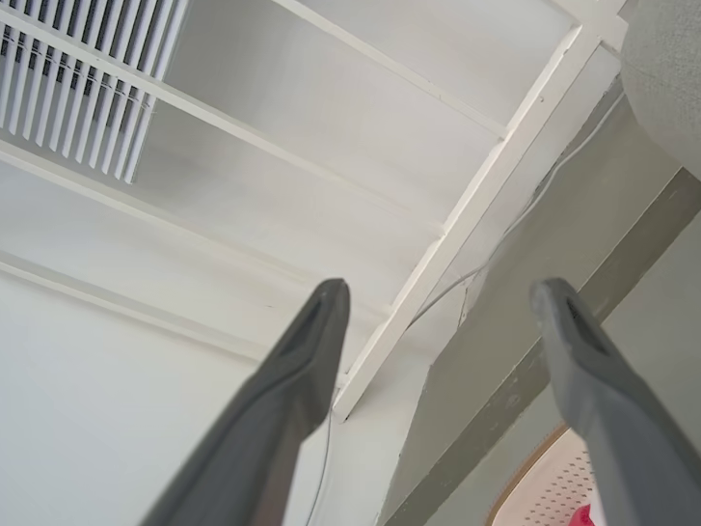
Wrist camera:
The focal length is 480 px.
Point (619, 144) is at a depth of 27.9 inches.
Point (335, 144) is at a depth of 38.4 inches.
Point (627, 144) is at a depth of 27.1 inches.
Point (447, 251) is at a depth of 30.8 inches.
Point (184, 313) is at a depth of 37.4 inches.
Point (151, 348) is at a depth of 36.4 inches.
